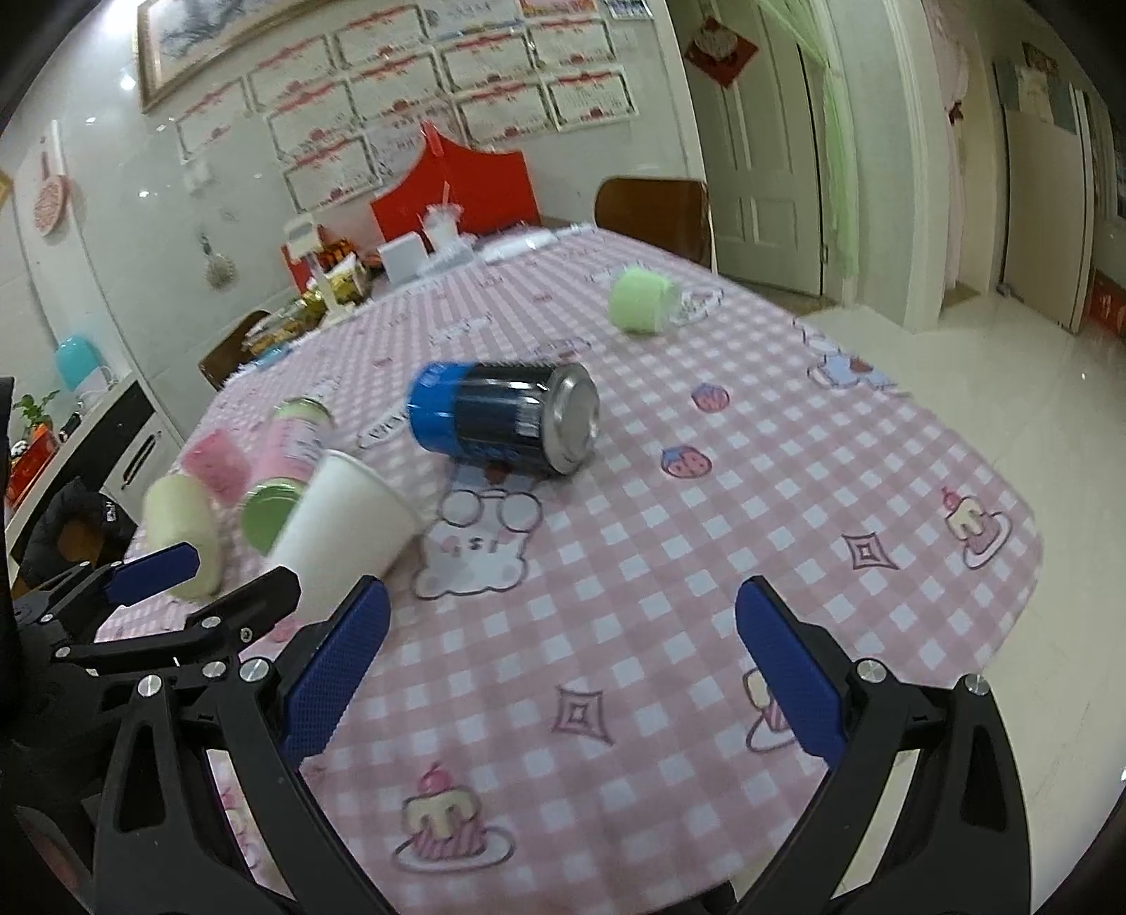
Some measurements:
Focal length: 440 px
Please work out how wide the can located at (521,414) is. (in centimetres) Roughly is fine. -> around 6 centimetres
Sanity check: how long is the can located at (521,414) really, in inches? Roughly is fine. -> around 5 inches
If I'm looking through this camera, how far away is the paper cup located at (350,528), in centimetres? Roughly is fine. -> around 20 centimetres
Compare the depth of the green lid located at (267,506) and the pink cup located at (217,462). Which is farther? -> the pink cup
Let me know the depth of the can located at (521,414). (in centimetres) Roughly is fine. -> around 23 centimetres
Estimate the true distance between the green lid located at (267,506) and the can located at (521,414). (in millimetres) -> around 173 millimetres
